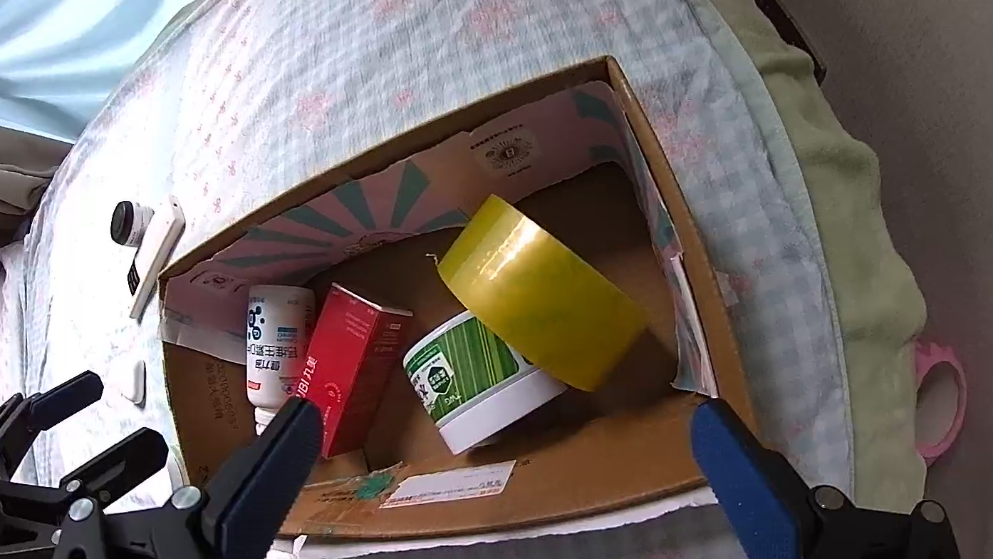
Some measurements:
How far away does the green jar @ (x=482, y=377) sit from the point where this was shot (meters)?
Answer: 0.192 meters.
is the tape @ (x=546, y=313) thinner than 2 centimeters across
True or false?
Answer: False.
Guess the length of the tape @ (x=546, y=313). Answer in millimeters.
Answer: 84 millimeters.
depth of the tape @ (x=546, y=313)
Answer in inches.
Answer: 6.3 inches.
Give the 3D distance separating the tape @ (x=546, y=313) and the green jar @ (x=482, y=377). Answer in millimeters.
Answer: 52 millimeters.
